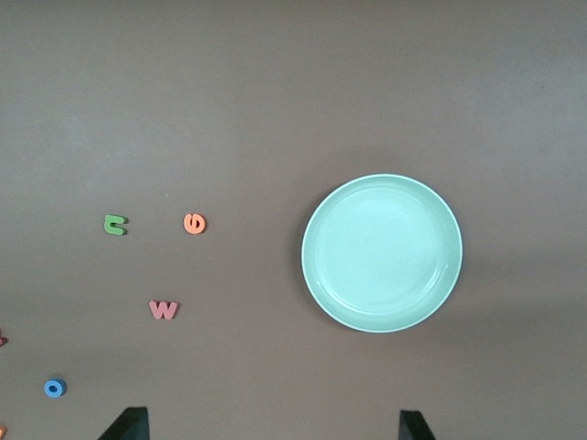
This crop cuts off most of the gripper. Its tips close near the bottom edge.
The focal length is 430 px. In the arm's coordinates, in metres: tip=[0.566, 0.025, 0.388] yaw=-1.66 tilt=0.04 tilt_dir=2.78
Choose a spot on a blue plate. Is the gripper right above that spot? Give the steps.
Blue plate: at (382, 240)
Spot straight below the gripper: (297, 264)
Error right in the picture ≈ 0.108 m
Error up in the picture ≈ 0.031 m
Picture right, in the arm's axes = (cos(yaw), sin(yaw)) = (cos(-1.66), sin(-1.66)) = (-0.089, -0.996)
Picture up, in the arm's axes = (-sin(yaw), cos(yaw)) = (0.996, -0.089)
Move = error right · picture right + error up · picture up = 0.108 · (-0.089, -0.996) + 0.031 · (0.996, -0.089) = (0.021, -0.110) m
Goal = tip + move = (0.566, 0.025) + (0.021, -0.110) = (0.587, -0.085) m
Length of the move = √(0.021² + (-0.110)²) = 0.112 m
Lined up (within 0.02 m)? 0.112 ≥ 0.02, so no
